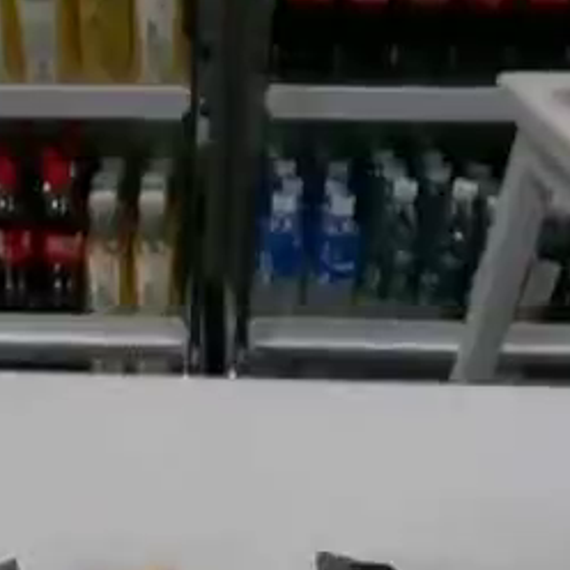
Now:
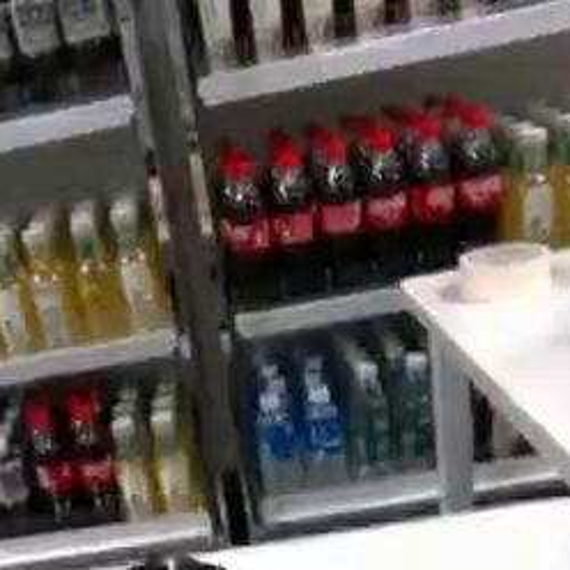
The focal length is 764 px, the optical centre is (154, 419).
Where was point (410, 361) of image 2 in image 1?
[457, 188]
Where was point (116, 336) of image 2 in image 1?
[116, 81]
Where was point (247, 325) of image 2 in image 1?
[280, 100]
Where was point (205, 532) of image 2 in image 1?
[179, 344]
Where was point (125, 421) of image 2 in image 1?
[106, 194]
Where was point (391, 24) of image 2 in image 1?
out of view
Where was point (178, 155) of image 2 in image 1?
out of view
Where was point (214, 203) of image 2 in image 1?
out of view
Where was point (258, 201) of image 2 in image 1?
out of view
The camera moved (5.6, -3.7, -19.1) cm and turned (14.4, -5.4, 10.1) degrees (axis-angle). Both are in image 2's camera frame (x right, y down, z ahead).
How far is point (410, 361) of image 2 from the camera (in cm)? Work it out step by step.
Same point in image 1: (457, 188)
Lens distortion: small
With the camera's turn undone = (457, 188) rotated by (-14.4, 5.4, -10.1) degrees = (497, 326)
Shift in x = 497 − 410 = 87 px
Pixels from centre = 497 − 154 = 343 px
Depth = (focal length × move right − pixels from centre × move ahead) / shift = (764 × 5.6 − 343 × (-19.1)) / 87 = (4278.4 − (-6551.3)) / 87 = 10829.7 / 87 = 124.5 cm
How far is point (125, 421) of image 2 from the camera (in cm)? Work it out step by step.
Same point in image 1: (106, 194)
Lens distortion: small
With the camera's turn undone = (106, 194) rotated by (-14.4, 5.4, -10.1) degrees = (158, 397)
Shift in x = 158 − 125 = 33 px
Pixels from centre = 158 − 154 = 4 px
Depth = (focal length × move right − pixels from centre × move ahead) / shift = (764 × 5.6 − 4 × (-19.1)) / 33 = (4278.4 − (-76.4)) / 33 = 4354.8 / 33 = 132.0 cm
